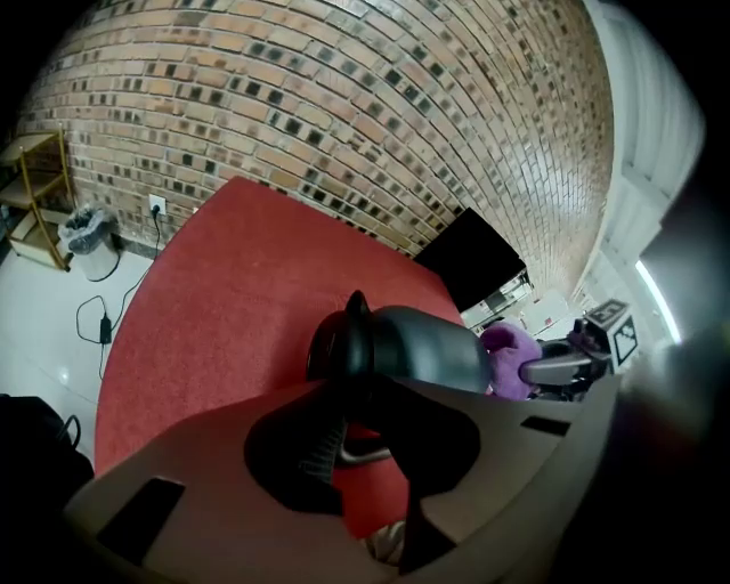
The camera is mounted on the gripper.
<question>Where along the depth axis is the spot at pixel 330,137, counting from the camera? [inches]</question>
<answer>about 17.9in</answer>
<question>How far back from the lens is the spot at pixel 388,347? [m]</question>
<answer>about 0.112m</answer>
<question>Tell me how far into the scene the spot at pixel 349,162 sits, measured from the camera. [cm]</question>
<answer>about 53.2cm</answer>
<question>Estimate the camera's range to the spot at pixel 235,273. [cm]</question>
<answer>about 19.9cm</answer>
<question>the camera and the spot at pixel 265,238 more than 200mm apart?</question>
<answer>yep</answer>
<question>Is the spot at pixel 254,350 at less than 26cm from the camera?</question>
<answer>yep</answer>
